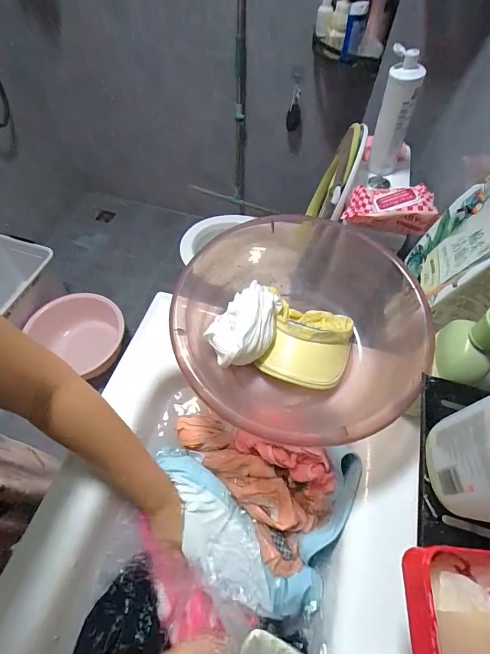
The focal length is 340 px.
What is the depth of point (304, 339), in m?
0.50
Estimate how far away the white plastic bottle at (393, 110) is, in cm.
79.7
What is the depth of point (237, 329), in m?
0.48
